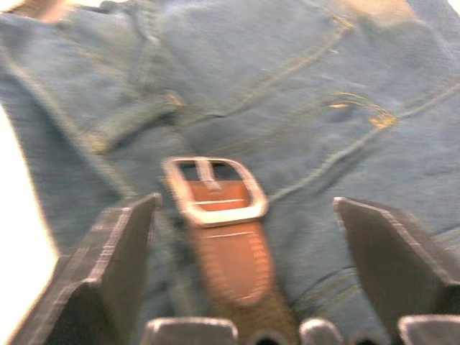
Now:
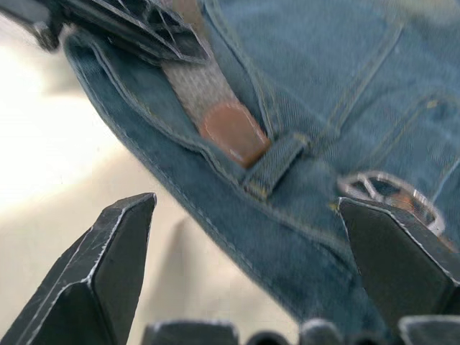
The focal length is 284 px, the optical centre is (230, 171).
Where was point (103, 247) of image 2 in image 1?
on the gripper
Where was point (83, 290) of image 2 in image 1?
on the gripper
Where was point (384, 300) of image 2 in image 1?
on the gripper
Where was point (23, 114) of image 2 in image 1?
out of view
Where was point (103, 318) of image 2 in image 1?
on the gripper
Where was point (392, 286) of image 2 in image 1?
on the gripper
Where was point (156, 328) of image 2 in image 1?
on the gripper
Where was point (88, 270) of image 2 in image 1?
on the gripper
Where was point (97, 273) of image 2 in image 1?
on the gripper
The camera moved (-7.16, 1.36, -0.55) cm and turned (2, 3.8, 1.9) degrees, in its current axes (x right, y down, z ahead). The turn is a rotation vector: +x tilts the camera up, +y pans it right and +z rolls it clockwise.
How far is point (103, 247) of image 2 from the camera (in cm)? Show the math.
Match in image 1: it moves with the camera, so can't triangulate
Estimated depth ≈ 6.4 cm
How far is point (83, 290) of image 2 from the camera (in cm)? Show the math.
Match in image 1: it moves with the camera, so can't triangulate
Estimated depth ≈ 5.7 cm
